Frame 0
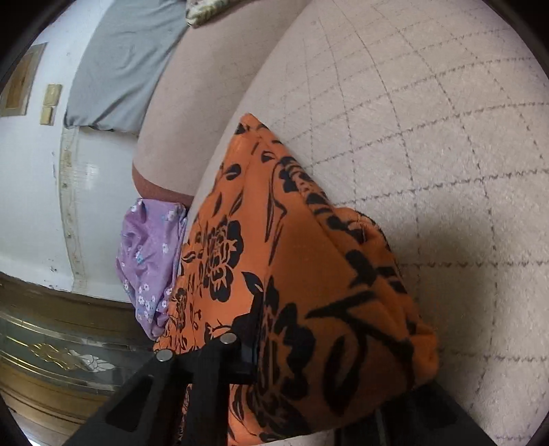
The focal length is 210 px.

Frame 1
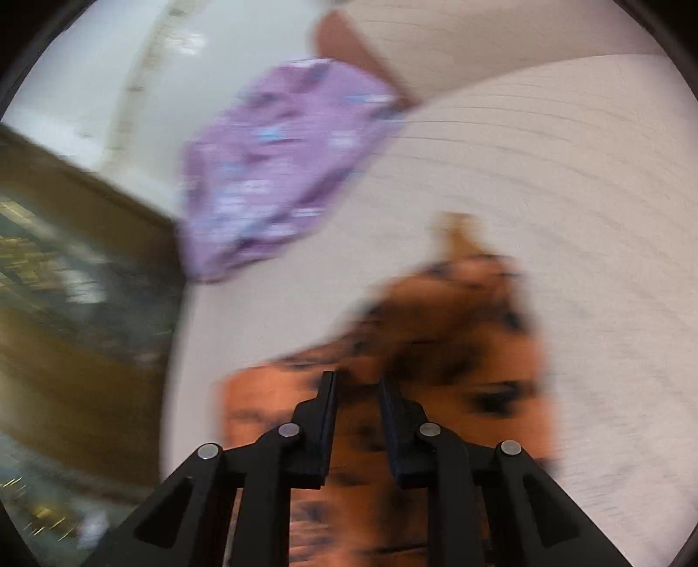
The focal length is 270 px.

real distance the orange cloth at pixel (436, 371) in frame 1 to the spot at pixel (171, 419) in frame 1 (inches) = 22
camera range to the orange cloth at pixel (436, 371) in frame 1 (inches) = 4
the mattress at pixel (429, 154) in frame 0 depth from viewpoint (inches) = 3
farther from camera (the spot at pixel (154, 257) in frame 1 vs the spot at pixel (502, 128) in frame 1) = spot at pixel (154, 257) in frame 1
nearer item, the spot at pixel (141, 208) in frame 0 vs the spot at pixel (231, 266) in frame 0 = spot at pixel (231, 266) in frame 0
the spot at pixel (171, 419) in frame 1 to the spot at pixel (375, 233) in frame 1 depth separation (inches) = 8
